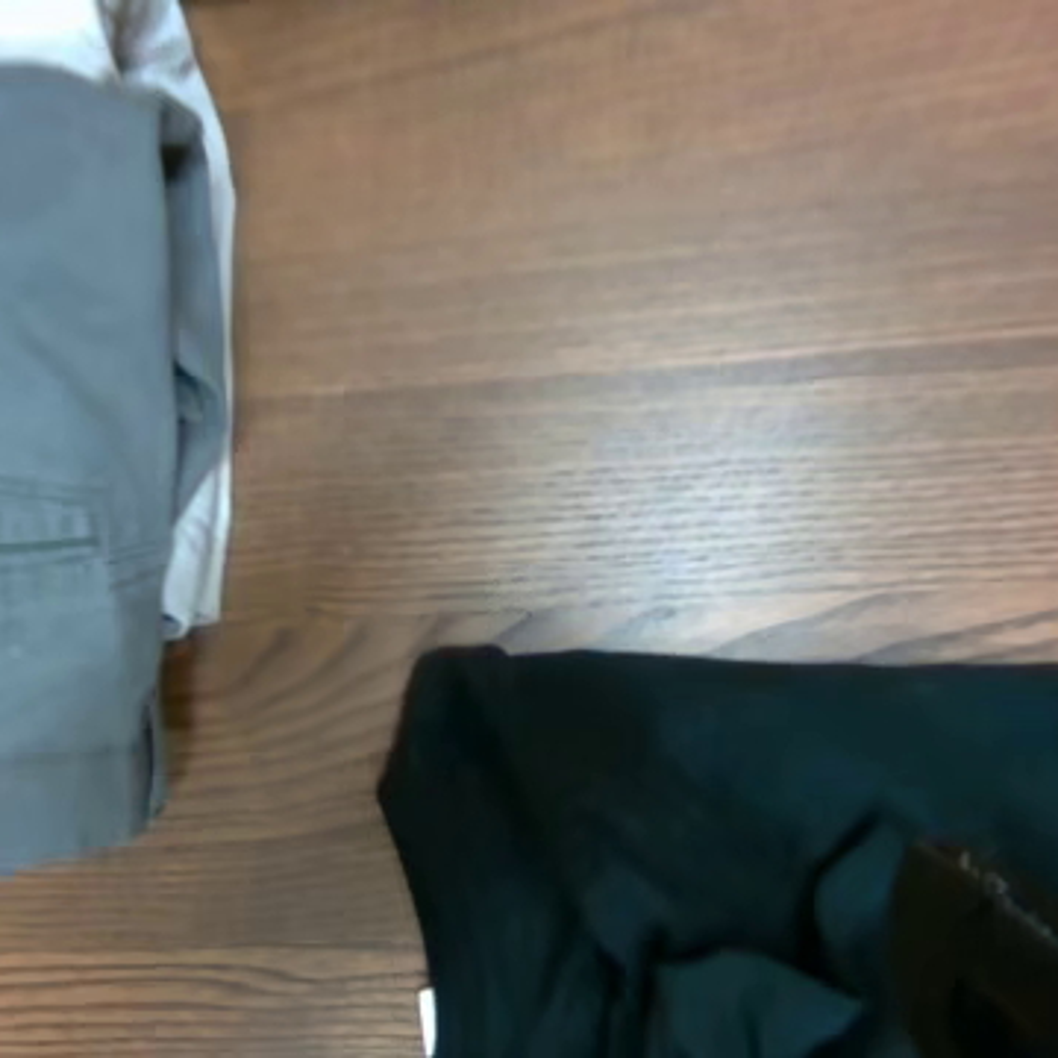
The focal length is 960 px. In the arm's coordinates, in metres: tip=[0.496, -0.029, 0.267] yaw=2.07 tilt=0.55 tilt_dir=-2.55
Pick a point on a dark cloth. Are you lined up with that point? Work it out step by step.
Dark cloth: at (662, 809)
Going straight down, the gripper lands at: (473, 682)
Offset right in the picture ≈ 0.070 m
Offset up in the picture ≈ -0.045 m
Picture right, in the arm's axes = (cos(yaw), sin(yaw)) = (cos(2.07), sin(2.07)) = (-0.479, 0.878)
Picture up, in the arm's axes = (-sin(yaw), cos(yaw)) = (-0.878, -0.479)
Move = offset right × picture right + offset up × picture up = 0.070 × (-0.479, 0.878) + (-0.045) × (-0.878, -0.479) = (0.006, 0.083) m
Target = tip + move = (0.496, -0.029) + (0.006, 0.083) = (0.502, 0.054) m
Distance to move = √(0.006² + 0.083²) = 0.083 m
Lined up (within 0.02 m)? 0.083 ≥ 0.02, so no
